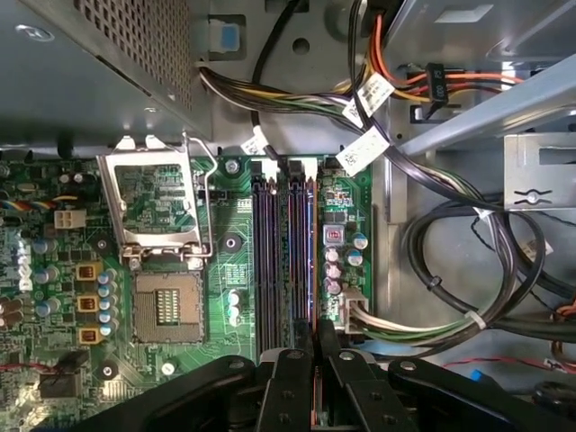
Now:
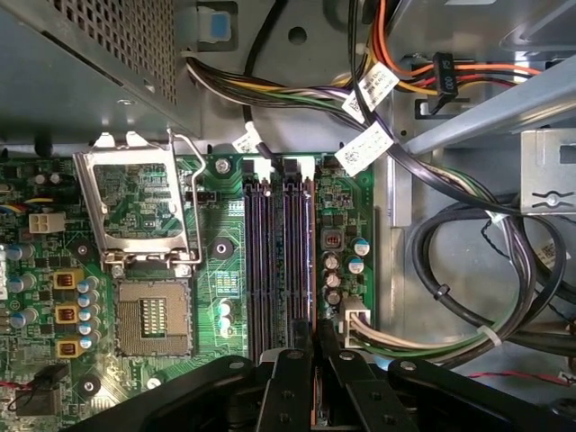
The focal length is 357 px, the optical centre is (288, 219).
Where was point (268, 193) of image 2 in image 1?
[274, 192]
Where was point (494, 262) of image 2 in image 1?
[483, 255]
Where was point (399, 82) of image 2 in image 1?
[394, 90]
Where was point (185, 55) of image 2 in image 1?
[199, 65]
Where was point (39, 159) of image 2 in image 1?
[62, 160]
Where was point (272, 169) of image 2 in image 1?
[278, 170]
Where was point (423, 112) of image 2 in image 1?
[417, 117]
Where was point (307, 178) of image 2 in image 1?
[310, 178]
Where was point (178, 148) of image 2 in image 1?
[191, 150]
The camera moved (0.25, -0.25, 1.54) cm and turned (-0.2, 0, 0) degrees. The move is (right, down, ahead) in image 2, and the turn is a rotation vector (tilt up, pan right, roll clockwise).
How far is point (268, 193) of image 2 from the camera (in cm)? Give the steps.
Same point in image 1: (274, 192)
Lens distortion: small
Without the rotation = (274, 192) rotated by (0.2, 0, 0) degrees = (274, 191)
Shift in x = 274 - 268 = 6 px, too small to triangulate
Depth by eye: about 18.0 cm
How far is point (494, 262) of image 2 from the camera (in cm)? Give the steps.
Same point in image 1: (483, 255)
Lens distortion: small
Without the rotation = (483, 255) rotated by (0.2, 0, 0) degrees = (483, 254)
Shift in x = 483 - 494 = -11 px
Pixels from centre = 483 - 288 = 195 px
Depth = (focal length * move right - pixels from centre * move ahead) / shift = (357 * 0.25 - 195 * 1.54) / (-11) = (89.25 - 300.3) / (-11) = -211.05 / (-11) = 19.2 cm
